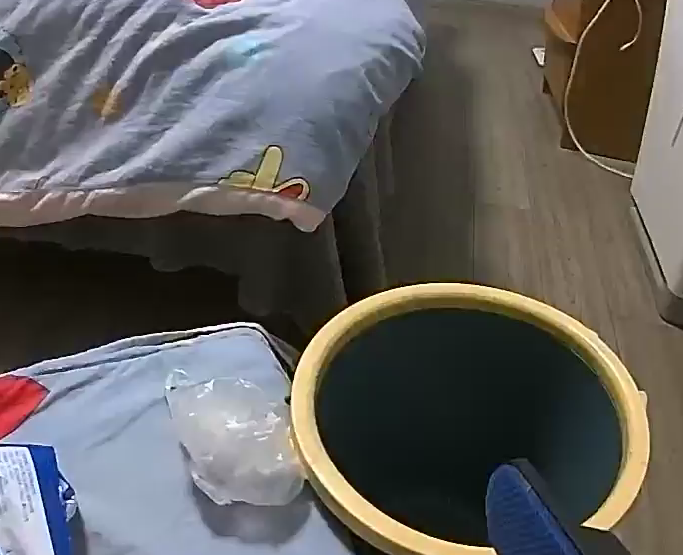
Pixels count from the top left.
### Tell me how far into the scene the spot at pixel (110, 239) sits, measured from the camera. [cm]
Its depth is about 71.2 centimeters.

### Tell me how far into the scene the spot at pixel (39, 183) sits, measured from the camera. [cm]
Its depth is about 63.6 centimeters.

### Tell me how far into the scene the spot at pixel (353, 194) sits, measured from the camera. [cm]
Its depth is about 65.9 centimeters.

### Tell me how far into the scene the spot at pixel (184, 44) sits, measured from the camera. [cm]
Its depth is about 55.2 centimeters.

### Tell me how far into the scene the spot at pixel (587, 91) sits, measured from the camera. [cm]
Its depth is about 134.5 centimeters.

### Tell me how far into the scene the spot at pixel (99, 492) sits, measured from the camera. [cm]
Its depth is about 36.5 centimeters.

